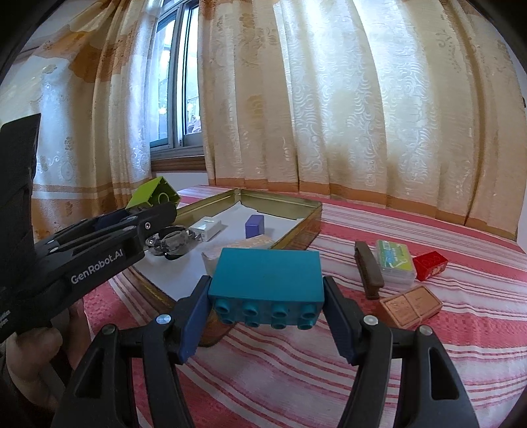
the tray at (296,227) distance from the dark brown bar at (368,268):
0.101 m
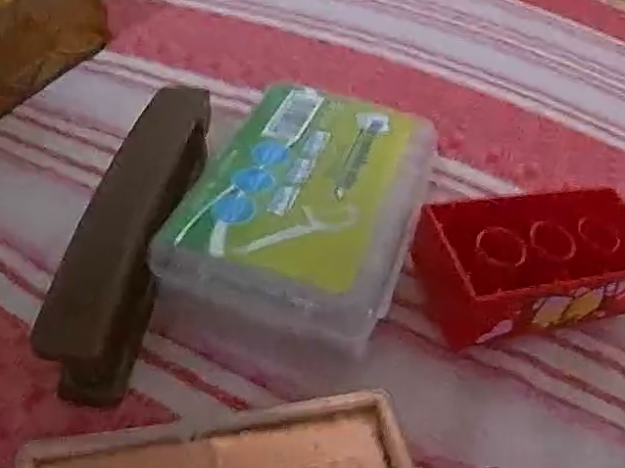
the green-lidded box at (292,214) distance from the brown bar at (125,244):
0.038 m
